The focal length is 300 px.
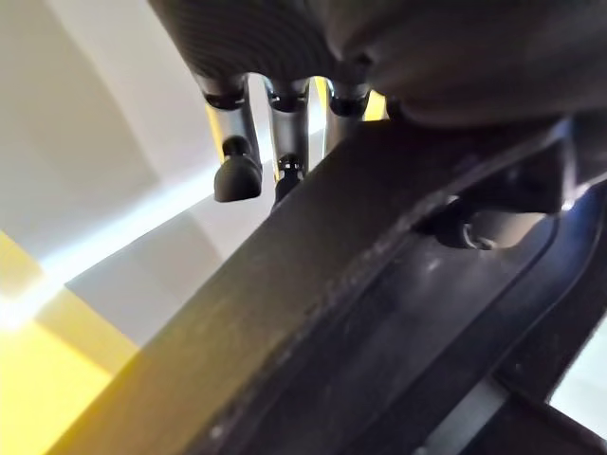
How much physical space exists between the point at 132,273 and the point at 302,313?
859 millimetres

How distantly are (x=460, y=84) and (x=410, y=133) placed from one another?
0.018 metres

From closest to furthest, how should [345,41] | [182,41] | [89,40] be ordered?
1. [345,41]
2. [182,41]
3. [89,40]

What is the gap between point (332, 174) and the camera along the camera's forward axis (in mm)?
66

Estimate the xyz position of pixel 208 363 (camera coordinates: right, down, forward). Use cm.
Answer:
(-2.6, 3.0, 7.6)

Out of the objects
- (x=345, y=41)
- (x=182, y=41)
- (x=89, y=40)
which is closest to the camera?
(x=345, y=41)

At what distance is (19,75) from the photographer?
0.575 metres

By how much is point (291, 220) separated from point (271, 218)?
1.1 cm

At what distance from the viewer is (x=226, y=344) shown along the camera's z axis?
0.077 metres

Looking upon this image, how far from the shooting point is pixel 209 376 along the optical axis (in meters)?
0.074

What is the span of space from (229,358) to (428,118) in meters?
0.076

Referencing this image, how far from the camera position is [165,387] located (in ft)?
0.265

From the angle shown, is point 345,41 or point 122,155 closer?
point 345,41

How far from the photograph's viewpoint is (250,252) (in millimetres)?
89

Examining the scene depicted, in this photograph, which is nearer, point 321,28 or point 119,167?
point 321,28

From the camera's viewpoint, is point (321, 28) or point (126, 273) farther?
point (126, 273)

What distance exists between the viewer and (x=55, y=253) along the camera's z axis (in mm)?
684

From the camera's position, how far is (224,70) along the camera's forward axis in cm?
9.8

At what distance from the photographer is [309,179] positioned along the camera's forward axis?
0.214ft

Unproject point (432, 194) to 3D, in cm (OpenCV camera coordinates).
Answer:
(3.1, -1.2, 7.4)

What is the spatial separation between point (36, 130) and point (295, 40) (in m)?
0.798

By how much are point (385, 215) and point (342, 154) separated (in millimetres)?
19

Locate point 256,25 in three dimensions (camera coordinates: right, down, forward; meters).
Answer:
(-0.013, -0.054, 0.073)
